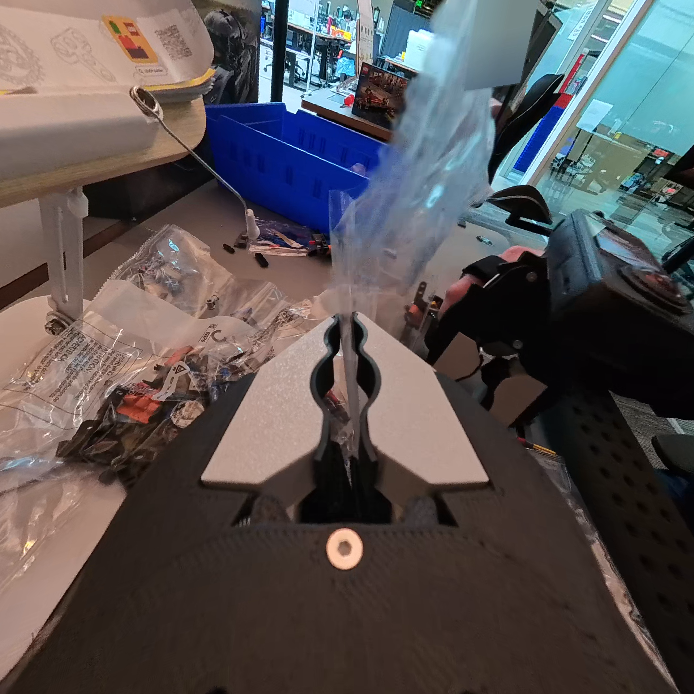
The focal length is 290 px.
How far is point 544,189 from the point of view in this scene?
143.67 inches

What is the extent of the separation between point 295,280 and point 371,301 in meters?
0.220

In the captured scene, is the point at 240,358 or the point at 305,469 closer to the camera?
the point at 305,469

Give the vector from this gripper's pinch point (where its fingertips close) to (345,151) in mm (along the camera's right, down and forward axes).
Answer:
(-2, -349, 391)

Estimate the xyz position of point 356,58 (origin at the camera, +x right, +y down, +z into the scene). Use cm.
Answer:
(5.4, -157.2, 158.4)

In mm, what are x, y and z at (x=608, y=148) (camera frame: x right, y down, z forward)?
(2998, -2277, 3338)

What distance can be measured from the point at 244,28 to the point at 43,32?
0.507 m

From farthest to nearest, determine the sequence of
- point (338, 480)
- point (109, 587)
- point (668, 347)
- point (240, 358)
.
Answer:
point (240, 358)
point (338, 480)
point (668, 347)
point (109, 587)

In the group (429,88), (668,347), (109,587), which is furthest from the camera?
(429,88)

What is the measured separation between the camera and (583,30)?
11.118 ft

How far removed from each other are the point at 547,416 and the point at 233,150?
526 millimetres

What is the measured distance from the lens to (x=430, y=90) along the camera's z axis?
12.1 cm

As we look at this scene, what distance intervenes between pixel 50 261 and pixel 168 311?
82 millimetres

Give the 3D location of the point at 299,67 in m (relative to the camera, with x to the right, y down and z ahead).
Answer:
(-0.789, -4.607, 4.798)

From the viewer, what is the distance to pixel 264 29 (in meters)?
4.076

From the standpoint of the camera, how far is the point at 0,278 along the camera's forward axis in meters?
0.256

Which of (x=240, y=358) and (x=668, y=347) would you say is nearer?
(x=668, y=347)

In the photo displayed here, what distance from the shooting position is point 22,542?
150 millimetres

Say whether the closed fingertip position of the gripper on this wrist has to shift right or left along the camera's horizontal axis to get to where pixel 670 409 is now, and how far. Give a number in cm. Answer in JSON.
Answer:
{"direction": "right", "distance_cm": 40.7}

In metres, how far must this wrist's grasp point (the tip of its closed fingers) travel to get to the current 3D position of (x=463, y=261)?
0.444

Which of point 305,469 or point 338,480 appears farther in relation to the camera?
point 338,480

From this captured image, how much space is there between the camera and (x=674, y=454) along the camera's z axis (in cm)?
46.9

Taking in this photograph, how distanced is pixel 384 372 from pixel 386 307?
109mm

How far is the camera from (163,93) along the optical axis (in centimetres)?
14.6

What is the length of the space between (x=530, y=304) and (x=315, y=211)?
1.128 feet

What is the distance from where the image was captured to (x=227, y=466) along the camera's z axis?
0.067 m

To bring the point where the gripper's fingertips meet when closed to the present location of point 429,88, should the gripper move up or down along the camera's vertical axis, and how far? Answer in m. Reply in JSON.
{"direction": "up", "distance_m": 0.092}
